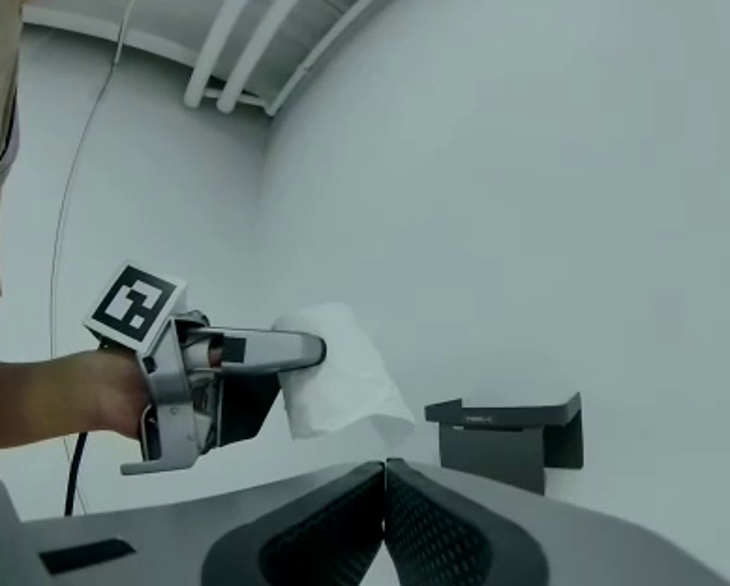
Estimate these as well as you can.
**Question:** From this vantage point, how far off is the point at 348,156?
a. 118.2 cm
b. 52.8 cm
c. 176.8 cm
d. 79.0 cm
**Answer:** d

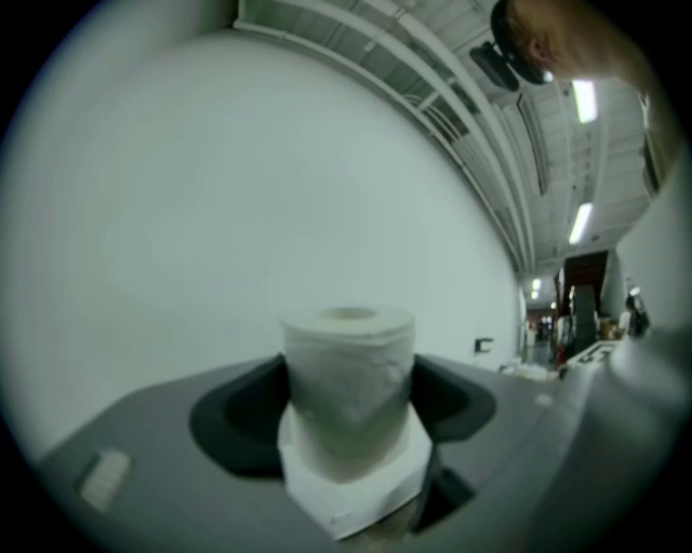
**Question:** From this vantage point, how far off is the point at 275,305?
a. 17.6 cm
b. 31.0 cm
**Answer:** b

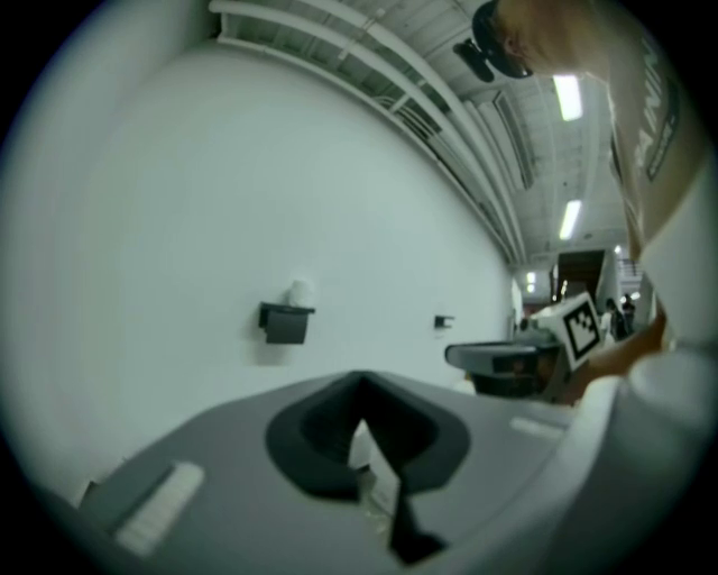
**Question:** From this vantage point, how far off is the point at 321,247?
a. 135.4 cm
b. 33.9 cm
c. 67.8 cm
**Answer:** c

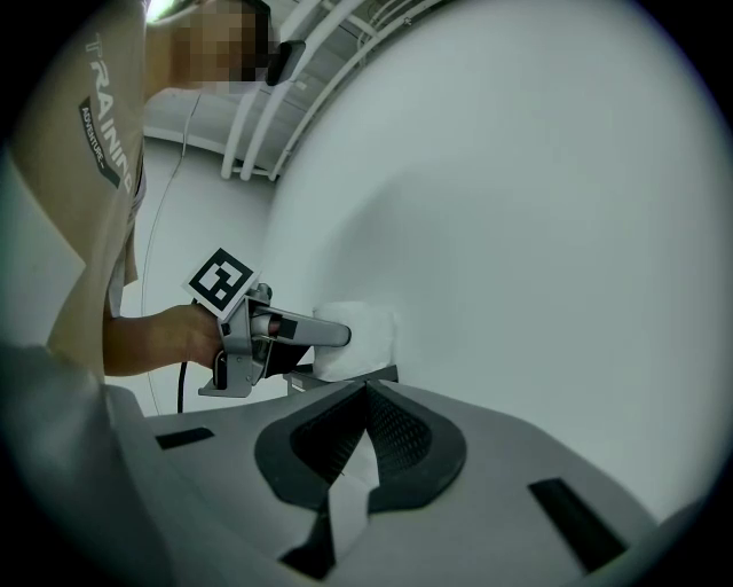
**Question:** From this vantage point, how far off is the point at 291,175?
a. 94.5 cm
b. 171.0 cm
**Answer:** a

